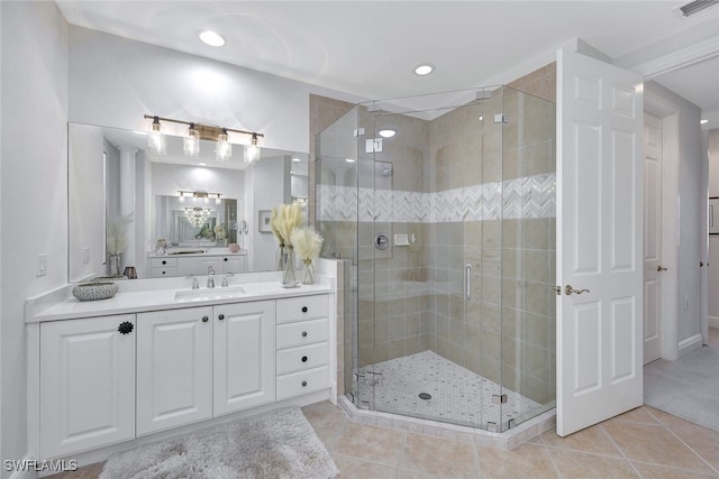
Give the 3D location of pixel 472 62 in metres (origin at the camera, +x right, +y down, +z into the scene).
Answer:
(0.90, -1.41, 2.51)

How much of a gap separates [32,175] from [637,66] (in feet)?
12.6

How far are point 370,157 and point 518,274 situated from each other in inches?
57.0

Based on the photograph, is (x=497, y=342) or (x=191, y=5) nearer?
(x=191, y=5)

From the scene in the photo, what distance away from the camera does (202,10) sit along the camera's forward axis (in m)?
1.91

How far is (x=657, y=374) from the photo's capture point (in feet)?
9.07

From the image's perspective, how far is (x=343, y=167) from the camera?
8.66ft

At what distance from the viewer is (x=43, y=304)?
164 centimetres

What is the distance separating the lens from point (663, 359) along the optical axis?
3074 mm

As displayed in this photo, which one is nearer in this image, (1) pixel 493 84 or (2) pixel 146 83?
(2) pixel 146 83

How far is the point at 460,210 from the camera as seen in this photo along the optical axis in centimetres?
266

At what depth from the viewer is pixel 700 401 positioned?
2324mm

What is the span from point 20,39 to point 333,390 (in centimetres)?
265

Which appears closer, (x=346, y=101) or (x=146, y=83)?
(x=146, y=83)

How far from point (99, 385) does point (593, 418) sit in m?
2.95

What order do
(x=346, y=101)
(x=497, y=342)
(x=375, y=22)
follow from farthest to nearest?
(x=346, y=101), (x=497, y=342), (x=375, y=22)

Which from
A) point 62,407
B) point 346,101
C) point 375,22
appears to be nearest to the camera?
point 62,407

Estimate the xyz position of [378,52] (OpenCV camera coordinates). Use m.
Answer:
(0.14, -1.39, 2.34)

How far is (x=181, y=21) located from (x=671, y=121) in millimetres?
4335

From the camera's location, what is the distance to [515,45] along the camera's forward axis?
2262 mm

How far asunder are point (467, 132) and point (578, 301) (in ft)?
4.74

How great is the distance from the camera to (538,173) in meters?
2.26

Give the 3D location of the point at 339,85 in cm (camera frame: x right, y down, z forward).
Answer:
(-18, -139, 285)
